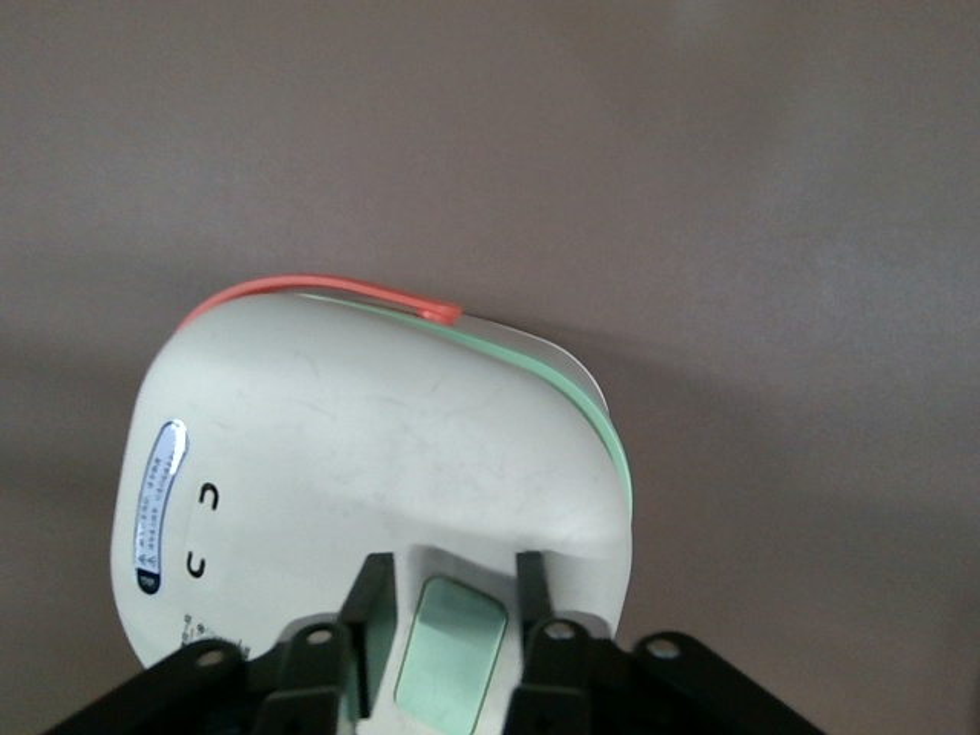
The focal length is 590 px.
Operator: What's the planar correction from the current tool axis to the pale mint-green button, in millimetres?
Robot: left 4mm; down 42mm
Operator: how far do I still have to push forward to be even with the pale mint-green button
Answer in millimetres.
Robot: approximately 28mm
